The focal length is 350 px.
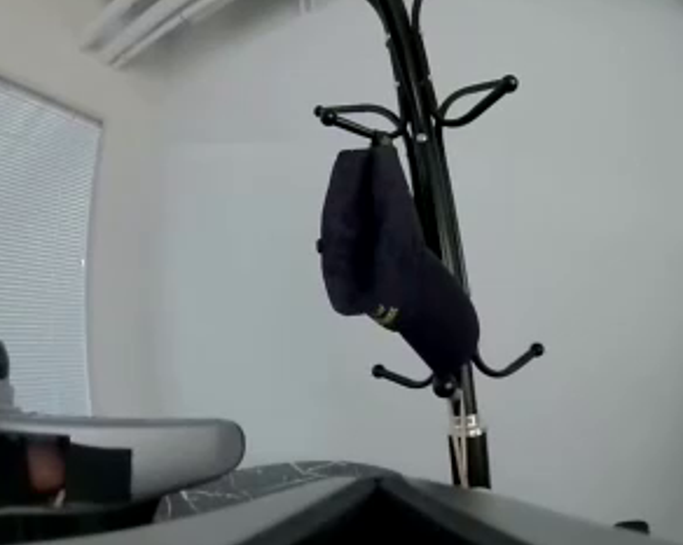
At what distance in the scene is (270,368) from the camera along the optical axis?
1267 millimetres

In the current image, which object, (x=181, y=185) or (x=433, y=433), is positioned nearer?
(x=433, y=433)

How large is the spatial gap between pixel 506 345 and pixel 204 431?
942 mm

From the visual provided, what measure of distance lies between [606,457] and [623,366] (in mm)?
259

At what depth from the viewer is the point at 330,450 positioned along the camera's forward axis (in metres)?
1.107

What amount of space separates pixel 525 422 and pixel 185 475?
0.987 metres

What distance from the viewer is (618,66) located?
0.844 m

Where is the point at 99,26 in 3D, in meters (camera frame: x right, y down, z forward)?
(-1.292, -1.309, 1.498)

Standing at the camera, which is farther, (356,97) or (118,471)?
(356,97)

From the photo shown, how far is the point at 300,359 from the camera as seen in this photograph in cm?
121.4

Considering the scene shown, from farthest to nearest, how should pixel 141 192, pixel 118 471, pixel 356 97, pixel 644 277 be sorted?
pixel 141 192
pixel 356 97
pixel 644 277
pixel 118 471

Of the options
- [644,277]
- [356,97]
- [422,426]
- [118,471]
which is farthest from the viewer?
[356,97]

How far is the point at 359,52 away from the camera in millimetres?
1311

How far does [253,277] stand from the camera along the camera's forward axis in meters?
1.361

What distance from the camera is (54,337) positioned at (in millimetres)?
1350

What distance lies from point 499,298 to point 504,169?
1.271ft

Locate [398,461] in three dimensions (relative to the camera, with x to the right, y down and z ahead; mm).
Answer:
(172, 589, 995)

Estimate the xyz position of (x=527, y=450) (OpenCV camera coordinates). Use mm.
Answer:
(516, 494, 833)

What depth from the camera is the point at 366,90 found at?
4.162 ft

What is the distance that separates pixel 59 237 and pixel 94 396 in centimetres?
75.9

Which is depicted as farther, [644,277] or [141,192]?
[141,192]

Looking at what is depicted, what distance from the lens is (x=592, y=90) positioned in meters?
0.877

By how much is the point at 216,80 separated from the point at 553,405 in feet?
6.591
